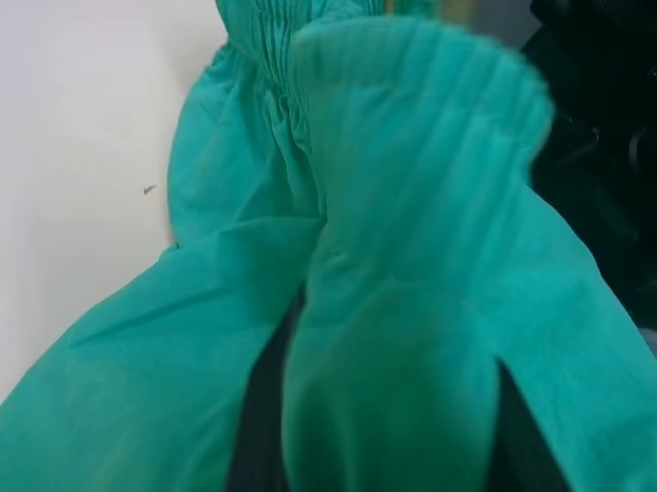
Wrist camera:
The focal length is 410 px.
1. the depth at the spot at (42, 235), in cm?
roughly 16.3 cm
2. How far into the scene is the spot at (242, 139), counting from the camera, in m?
roughly 0.168 m
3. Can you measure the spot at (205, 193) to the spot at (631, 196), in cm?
roughly 31.5 cm
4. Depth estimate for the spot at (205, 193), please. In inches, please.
roughly 6.4 in
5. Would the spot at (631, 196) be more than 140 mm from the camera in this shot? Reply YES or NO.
YES
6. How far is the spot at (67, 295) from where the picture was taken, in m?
roughly 0.154 m
